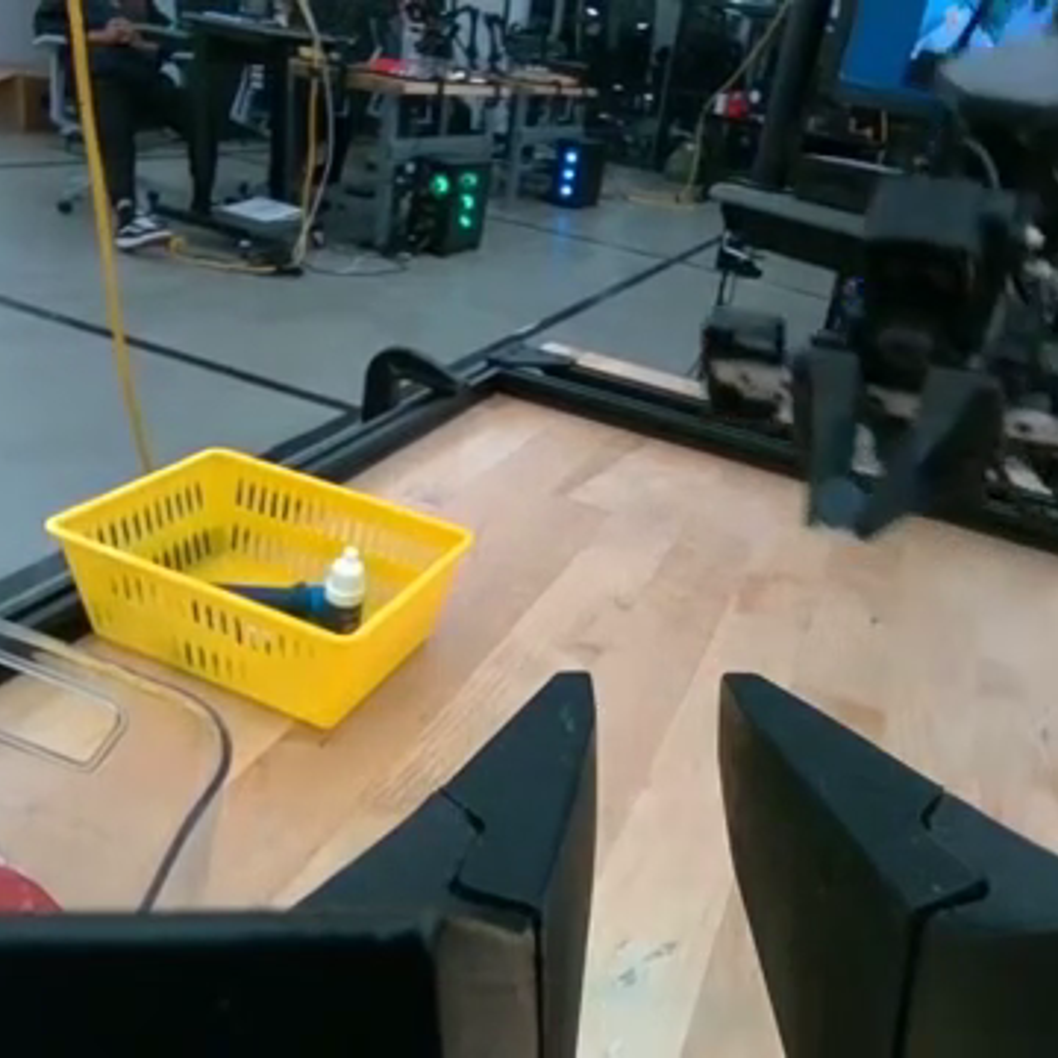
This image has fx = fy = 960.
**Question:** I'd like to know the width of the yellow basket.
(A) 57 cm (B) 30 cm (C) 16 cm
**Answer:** (C) 16 cm

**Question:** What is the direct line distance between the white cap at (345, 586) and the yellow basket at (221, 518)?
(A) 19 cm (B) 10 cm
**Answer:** (B) 10 cm

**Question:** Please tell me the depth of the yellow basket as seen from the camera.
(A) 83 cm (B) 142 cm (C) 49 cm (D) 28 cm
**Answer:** (C) 49 cm

